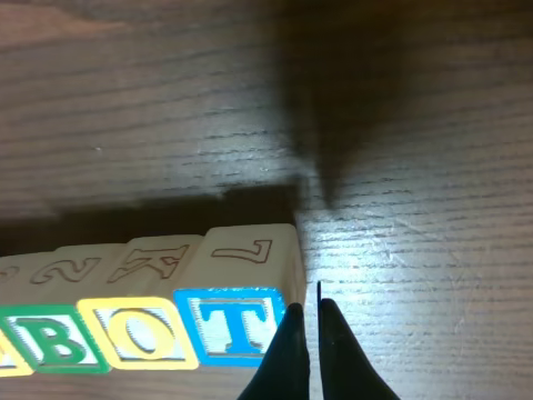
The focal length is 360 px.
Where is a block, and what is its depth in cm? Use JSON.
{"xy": [241, 281], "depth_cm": 9.2}
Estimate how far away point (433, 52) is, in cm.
8.9
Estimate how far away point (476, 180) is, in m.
0.103
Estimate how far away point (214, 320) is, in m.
0.095
